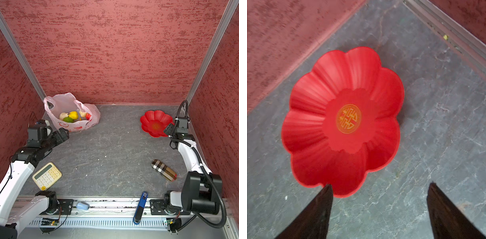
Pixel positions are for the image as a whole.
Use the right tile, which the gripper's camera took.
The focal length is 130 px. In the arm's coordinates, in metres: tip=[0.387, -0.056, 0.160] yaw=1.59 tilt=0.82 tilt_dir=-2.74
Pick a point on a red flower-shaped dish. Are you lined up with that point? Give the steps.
Red flower-shaped dish: pixel (347, 120)
Where the gripper would land if lowered straight down: (409, 172)
Error right in the image ≈ -0.125 m
Error up in the image ≈ 0.095 m
Image right, in the arm's axes = (cos(yaw), sin(yaw)) = (cos(1.59), sin(1.59)) = (-0.019, 1.000)
Image up, in the arm's axes = (-sin(yaw), cos(yaw)) = (-1.000, -0.019)
Move = error right · image right + error up · image up = -0.125 · (-0.019, 1.000) + 0.095 · (-1.000, -0.019) = (-0.093, -0.127) m
Target = tip + move = (0.387, -0.056) + (-0.093, -0.127) = (0.294, -0.183) m
Distance to move = √((-0.093)² + (-0.127)²) = 0.157 m
Lined up (within 0.02 m)? 0.157 ≥ 0.02, so no
